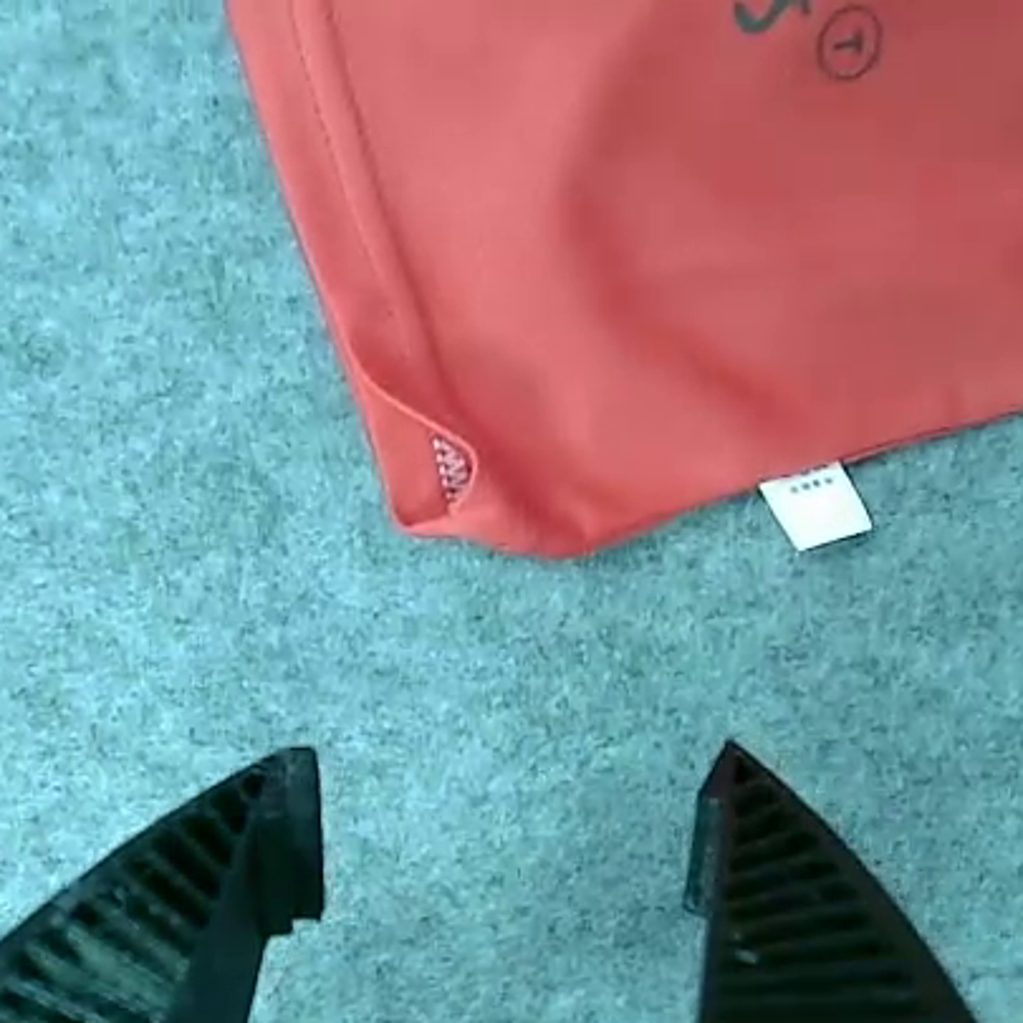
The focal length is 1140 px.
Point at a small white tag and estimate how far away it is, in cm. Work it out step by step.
Location: (812, 511)
Opposite edges: (775, 520), (860, 494)
Size in the image = √((860 - 775)² + (520 - 494)²) = 89 px
Actual size ≈ 1.6 cm
Distance = focal length × actual size / size in the image = 1140 × 1.6 / 89 = 20.5 cm
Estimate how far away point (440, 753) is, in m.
0.23
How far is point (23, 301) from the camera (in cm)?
21.0
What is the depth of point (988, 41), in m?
0.20
